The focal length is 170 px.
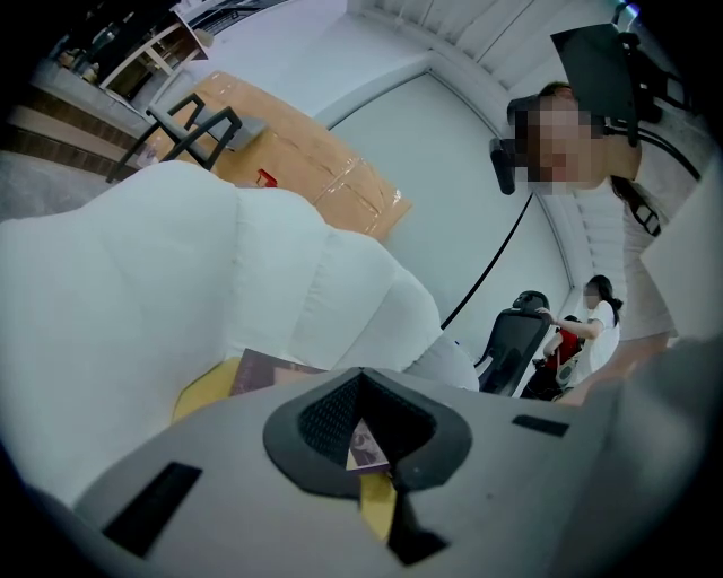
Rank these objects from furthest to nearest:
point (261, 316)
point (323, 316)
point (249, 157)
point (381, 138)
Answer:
1. point (381, 138)
2. point (249, 157)
3. point (323, 316)
4. point (261, 316)

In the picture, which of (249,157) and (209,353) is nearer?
(209,353)

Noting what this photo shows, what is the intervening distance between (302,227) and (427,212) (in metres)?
1.071

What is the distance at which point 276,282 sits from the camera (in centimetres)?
26.7

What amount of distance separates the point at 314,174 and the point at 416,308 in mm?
823

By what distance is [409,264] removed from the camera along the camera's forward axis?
1.148 metres

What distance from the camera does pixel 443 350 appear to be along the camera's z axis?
0.415m

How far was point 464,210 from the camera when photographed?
1.132 metres

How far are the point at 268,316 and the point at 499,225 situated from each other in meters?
1.751

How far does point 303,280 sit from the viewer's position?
12.46 inches

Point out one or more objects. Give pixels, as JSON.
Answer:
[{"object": "book", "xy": [272, 371]}, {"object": "office chair", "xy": [514, 344]}]

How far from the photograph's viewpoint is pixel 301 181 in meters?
0.767

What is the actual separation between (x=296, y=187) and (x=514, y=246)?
5.966ft

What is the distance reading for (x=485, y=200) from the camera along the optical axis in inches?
44.83

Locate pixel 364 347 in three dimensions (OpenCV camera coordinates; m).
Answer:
(0.008, 0.138, 0.380)

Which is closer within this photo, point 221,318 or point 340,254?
point 221,318

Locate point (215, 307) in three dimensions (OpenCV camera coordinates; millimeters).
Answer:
(-181, 25, 173)

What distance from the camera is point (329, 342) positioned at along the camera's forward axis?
1.143 ft
